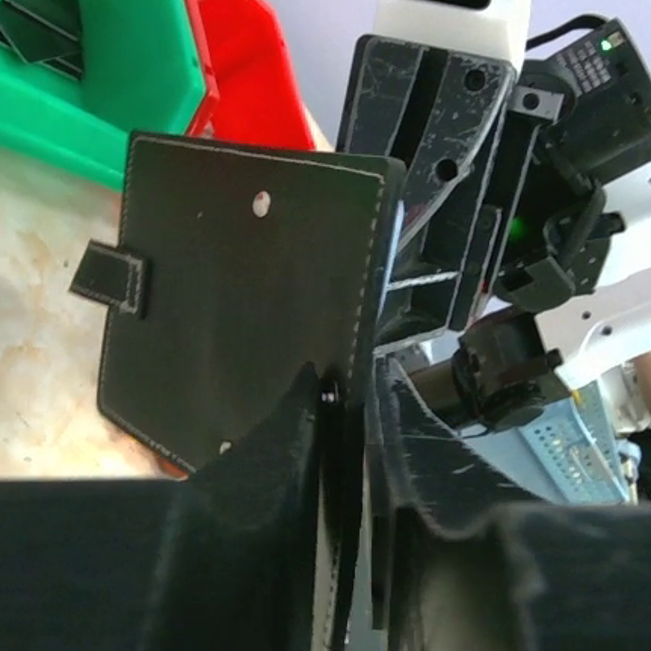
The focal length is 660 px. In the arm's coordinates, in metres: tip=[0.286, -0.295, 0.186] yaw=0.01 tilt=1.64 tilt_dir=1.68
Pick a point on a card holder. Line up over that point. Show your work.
Card holder: pixel (246, 305)
Where the gripper would land: (183, 450)
Offset right in the image: about -0.022 m (measured in the arm's xy plane; from this camera angle, the point appears right of the landing spot)
Offset up in the image: about 0.011 m
Image right, in the arm's axes = (cos(yaw), sin(yaw)) = (cos(0.01), sin(0.01)) = (1.000, 0.010)
Image up, in the arm's axes = (-sin(yaw), cos(yaw)) = (-0.010, 1.000)
Move = offset right * image right + offset up * image up = -0.022 * (1.000, 0.010) + 0.011 * (-0.010, 1.000) = (-0.022, 0.011) m
Goal = tip + move = (0.286, -0.295) + (-0.022, 0.011) = (0.264, -0.284) m
Length of the move = sqrt((-0.022)^2 + 0.011^2) = 0.025 m
Lined up already (within 0.02 m)? 0.025 >= 0.02, so no
